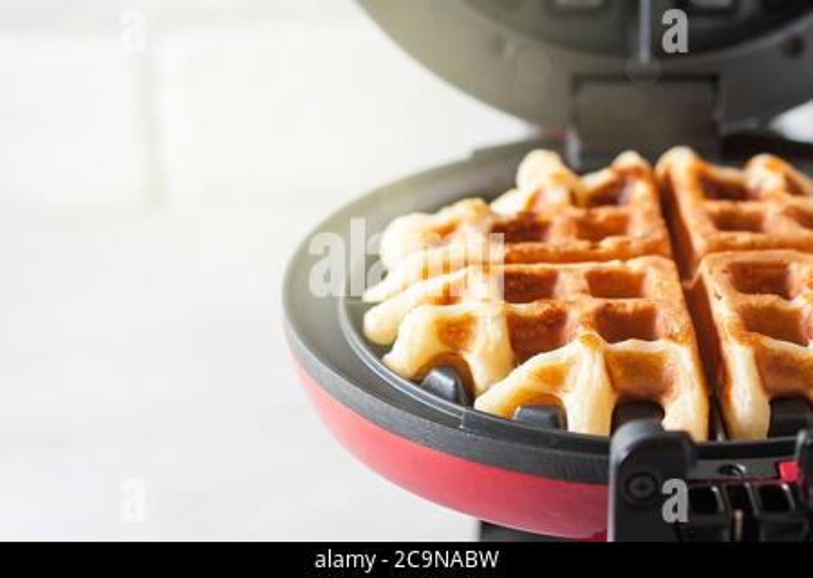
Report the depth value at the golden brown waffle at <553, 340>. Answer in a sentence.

The golden brown waffle at <553, 340> lies at roughly 0.531 m from the camera.

